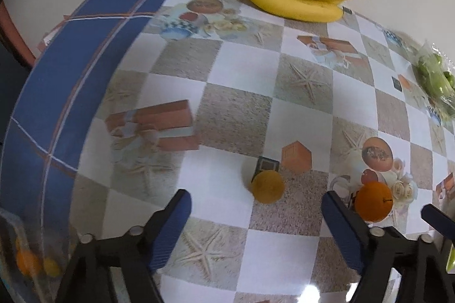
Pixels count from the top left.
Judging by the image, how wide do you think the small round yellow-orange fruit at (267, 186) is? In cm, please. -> 2.6 cm
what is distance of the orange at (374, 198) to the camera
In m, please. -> 0.142 m
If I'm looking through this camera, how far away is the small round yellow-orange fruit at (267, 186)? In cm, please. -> 14.1 cm
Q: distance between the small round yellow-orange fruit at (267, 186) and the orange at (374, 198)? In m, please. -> 0.098 m
